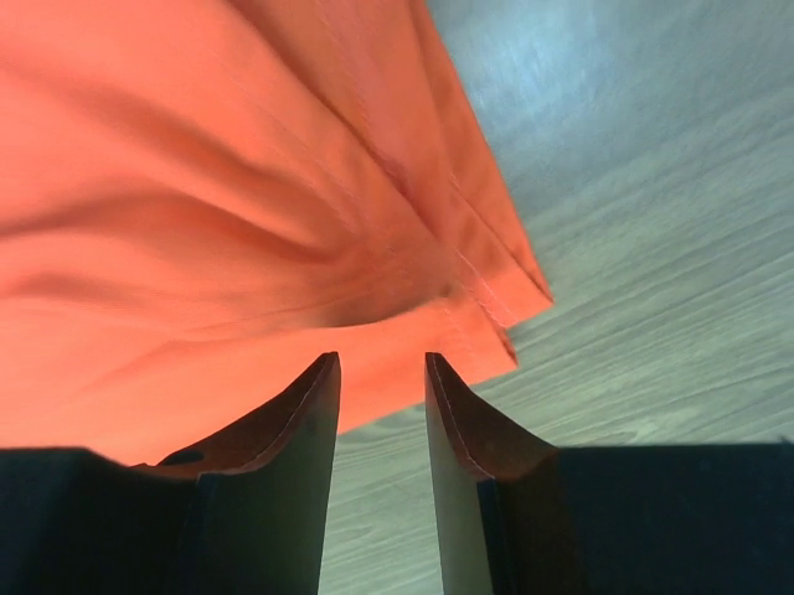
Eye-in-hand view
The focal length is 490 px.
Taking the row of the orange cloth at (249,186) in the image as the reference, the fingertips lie below it.
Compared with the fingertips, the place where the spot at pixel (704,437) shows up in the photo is lower.
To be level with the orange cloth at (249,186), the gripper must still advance 3 centimeters.
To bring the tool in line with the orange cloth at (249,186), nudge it left.
